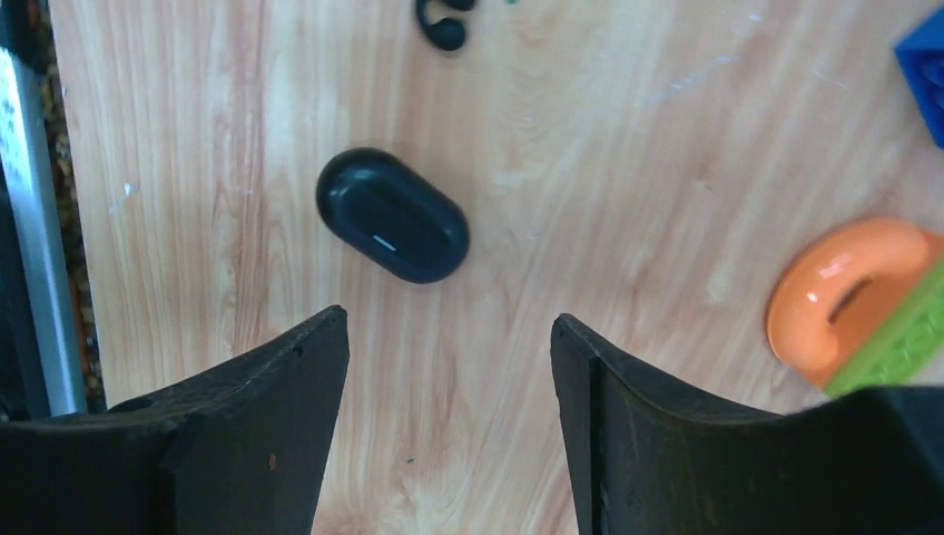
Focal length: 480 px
Operator: Estimate how far the closed black case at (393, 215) sits to the left or right of the gripper tips. (in m)
Robot: Left: 0.023 m.
Operator: how far ahead along the gripper direction is the closed black case
(in m)
Robot: 0.050 m.
